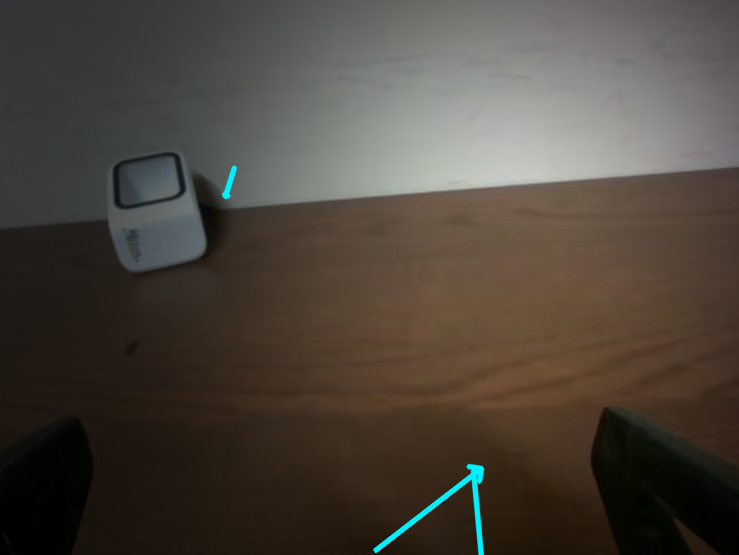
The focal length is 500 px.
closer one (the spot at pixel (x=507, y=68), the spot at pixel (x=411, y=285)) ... The spot at pixel (x=411, y=285).
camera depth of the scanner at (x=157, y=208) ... 46.8 cm.
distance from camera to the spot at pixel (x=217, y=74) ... 52.8 cm.
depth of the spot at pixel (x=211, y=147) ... 57.0 cm.
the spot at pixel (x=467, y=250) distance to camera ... 47.7 cm.
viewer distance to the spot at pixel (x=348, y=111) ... 55.3 cm.
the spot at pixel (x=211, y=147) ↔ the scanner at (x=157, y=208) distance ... 13.5 cm.
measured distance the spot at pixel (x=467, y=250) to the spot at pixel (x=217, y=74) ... 32.5 cm.
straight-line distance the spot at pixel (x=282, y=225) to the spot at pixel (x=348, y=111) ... 14.6 cm.
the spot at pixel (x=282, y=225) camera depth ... 55.4 cm.
